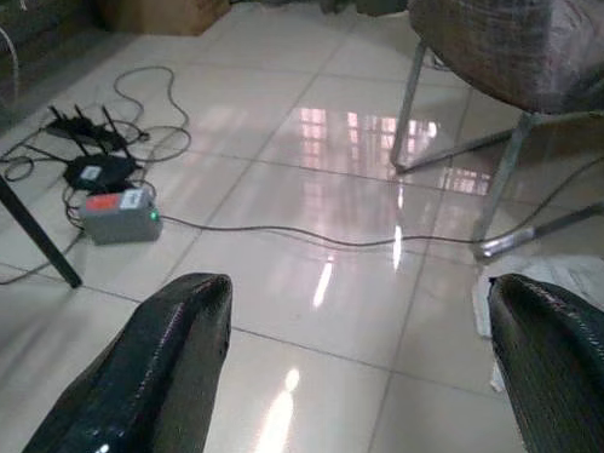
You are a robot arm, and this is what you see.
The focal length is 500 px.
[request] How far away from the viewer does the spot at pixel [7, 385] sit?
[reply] 0.964 meters
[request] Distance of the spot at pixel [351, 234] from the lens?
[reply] 1.146 meters
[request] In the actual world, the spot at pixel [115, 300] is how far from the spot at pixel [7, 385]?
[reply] 0.252 meters
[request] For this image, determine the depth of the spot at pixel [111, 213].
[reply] 1.144 meters
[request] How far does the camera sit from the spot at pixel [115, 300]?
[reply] 1.090 meters
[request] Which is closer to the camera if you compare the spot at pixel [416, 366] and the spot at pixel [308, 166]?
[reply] the spot at pixel [416, 366]
